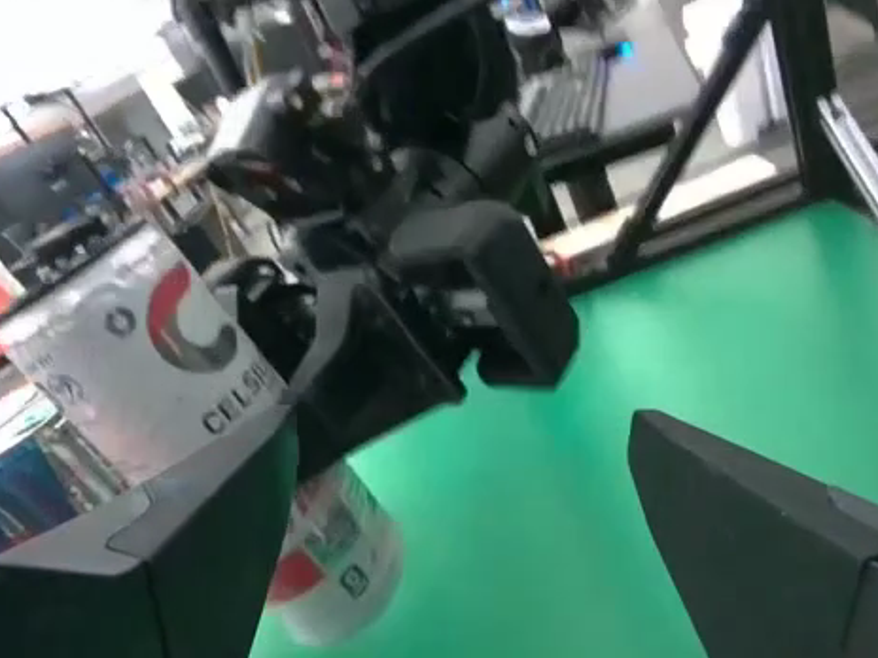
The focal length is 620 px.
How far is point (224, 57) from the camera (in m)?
1.114
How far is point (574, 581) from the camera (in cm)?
41.6
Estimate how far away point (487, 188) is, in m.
0.264
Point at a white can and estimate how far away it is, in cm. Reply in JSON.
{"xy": [123, 339], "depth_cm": 16.8}
